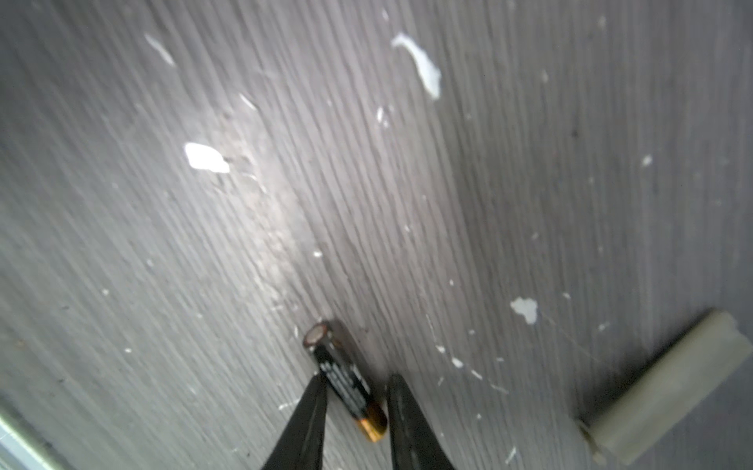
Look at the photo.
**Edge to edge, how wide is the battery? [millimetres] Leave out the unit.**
10

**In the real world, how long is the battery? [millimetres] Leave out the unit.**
45

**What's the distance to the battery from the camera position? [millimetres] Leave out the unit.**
86

